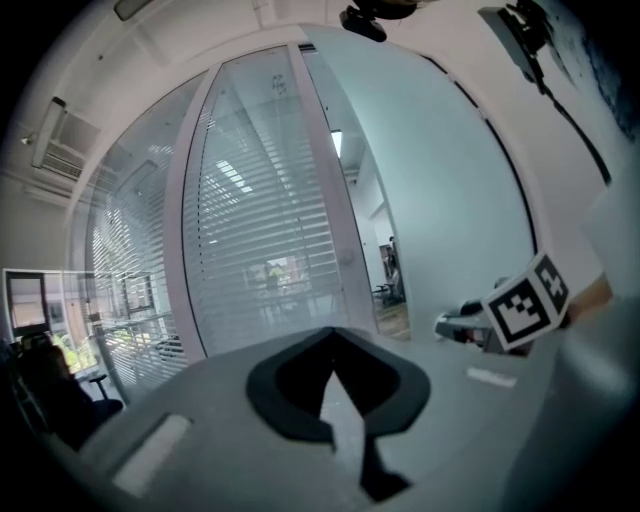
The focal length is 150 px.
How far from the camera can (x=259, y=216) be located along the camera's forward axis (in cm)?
29.2

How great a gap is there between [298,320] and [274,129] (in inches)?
17.92

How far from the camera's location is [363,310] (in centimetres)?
27.8

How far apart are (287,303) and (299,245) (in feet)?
0.384

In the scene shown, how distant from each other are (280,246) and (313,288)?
0.344 feet

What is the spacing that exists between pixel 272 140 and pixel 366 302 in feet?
1.400

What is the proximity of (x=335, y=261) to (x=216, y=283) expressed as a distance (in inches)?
10.25

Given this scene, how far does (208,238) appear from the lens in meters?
0.287

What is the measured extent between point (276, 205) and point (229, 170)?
0.164 meters

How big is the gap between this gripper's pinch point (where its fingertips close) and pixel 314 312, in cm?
18.5

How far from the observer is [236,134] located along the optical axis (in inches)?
12.07

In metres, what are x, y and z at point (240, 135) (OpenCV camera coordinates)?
(-0.224, -0.310, 0.306)

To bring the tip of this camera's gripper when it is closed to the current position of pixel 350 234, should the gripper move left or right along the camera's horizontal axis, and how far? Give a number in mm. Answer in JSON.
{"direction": "right", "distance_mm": 41}

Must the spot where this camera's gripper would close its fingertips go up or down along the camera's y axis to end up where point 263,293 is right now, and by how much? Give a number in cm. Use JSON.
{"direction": "down", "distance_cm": 2.9}

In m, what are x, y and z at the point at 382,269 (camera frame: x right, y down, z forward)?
(1.432, 0.426, 3.616)

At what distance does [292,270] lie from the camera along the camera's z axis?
0.939ft

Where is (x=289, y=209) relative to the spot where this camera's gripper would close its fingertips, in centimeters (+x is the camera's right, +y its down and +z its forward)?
(-8.1, -14.1, 18.4)

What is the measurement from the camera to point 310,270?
11.28 inches

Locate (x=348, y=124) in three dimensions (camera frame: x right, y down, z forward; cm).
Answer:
(40.6, -225.4, 215.3)

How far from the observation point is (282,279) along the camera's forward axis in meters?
0.285

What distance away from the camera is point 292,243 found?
29.0 cm

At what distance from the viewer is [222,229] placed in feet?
0.948
